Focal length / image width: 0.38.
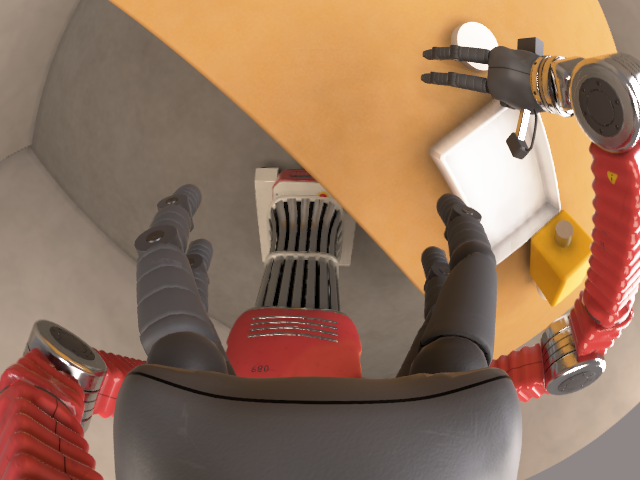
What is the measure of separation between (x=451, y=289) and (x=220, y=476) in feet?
0.219

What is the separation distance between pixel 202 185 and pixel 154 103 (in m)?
0.544

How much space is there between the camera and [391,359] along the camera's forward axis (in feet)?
7.155

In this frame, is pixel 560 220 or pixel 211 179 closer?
pixel 560 220

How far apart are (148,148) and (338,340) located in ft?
4.423

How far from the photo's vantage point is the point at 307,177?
985 mm

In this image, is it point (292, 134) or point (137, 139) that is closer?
point (292, 134)

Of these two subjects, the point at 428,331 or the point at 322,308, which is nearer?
the point at 428,331

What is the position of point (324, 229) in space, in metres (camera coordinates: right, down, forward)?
(0.017, -0.040, 0.928)

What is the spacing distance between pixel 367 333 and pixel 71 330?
2.176 metres

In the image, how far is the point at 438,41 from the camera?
0.271 metres

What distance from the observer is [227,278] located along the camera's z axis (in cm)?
156.0

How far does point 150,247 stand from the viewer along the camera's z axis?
2.62 inches

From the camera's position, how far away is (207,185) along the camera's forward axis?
3.912ft

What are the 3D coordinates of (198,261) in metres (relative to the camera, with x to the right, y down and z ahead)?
(-0.066, 0.012, 0.121)

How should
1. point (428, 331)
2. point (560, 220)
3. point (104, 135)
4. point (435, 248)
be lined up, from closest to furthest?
point (428, 331)
point (435, 248)
point (560, 220)
point (104, 135)

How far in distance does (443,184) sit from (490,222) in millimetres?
166

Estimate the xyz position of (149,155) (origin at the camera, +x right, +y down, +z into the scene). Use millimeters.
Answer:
(-957, -474, 1074)

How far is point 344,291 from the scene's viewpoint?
1615mm

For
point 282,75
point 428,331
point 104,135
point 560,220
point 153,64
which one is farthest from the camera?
point 104,135

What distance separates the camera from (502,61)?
0.470 feet

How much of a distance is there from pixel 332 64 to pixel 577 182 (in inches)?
27.54

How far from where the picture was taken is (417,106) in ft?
1.117
